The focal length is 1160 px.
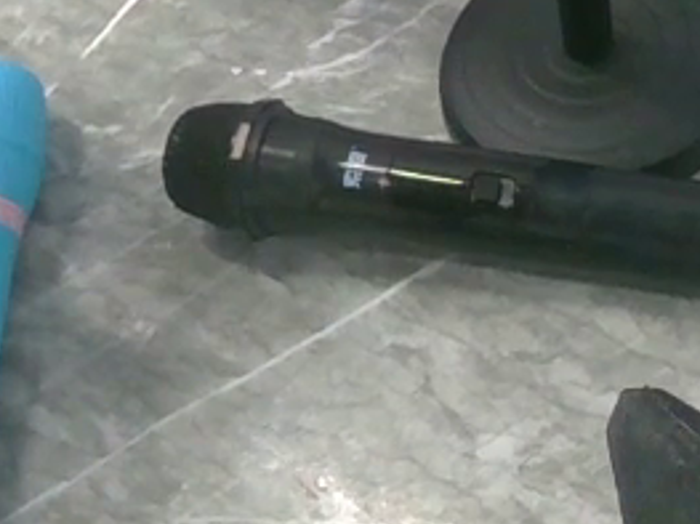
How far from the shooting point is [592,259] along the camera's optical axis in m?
0.368

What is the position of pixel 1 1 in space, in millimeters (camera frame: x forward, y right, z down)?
(525, -160, -119)

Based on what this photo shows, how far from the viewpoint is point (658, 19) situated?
41.0cm

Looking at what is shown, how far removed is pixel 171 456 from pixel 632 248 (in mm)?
168

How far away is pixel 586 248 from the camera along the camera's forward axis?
1.202 feet

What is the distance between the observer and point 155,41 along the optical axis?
488mm

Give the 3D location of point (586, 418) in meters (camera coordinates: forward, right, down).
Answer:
(0.366, 0.074, 0.050)

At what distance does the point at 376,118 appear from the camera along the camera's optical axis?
1.448ft

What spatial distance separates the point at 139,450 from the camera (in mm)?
400

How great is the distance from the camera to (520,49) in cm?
41.9

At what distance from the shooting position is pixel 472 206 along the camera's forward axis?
1.222 feet

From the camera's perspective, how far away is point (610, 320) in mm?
380

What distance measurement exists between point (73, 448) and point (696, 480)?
0.322m

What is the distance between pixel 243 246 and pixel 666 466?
1.024ft

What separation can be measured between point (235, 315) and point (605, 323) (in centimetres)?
13.0

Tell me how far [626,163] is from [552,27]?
63mm

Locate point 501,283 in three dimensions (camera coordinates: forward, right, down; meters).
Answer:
(0.396, 0.051, 0.007)
